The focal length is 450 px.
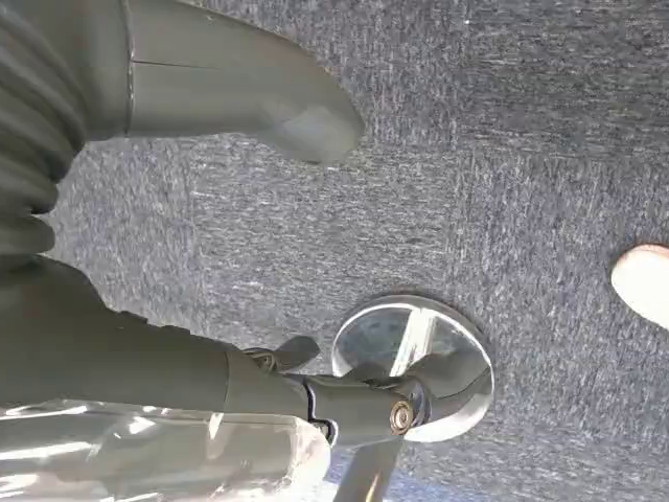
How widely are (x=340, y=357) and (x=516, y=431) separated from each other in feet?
1.17

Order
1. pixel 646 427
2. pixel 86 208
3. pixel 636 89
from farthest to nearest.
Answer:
pixel 86 208 → pixel 646 427 → pixel 636 89

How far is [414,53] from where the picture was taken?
0.63 meters

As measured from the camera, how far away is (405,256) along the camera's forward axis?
75.7 cm

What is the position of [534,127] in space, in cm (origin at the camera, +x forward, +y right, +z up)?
(60.7, 27.7, 17.2)

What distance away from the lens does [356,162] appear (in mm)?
720

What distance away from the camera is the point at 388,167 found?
70.5cm

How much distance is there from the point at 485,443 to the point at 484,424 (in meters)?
0.05

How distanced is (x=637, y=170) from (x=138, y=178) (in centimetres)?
83.7

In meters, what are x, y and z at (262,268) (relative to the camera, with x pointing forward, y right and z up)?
(0.867, -0.133, -0.033)

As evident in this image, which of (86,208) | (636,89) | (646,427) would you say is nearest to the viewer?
(636,89)

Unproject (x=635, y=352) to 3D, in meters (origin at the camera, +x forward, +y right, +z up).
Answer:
(0.678, 0.476, -0.162)

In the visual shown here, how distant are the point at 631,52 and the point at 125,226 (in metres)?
0.91

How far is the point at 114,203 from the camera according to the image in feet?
3.05

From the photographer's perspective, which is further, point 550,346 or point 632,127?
point 550,346

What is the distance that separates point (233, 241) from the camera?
866 mm

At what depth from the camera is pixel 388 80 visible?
65.3 cm

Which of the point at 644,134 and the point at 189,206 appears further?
the point at 189,206

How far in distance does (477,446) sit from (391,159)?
0.58 m

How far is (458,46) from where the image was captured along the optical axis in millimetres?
603

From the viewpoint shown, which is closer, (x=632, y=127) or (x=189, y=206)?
(x=632, y=127)

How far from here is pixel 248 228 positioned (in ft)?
2.77

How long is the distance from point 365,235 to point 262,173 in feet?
0.68
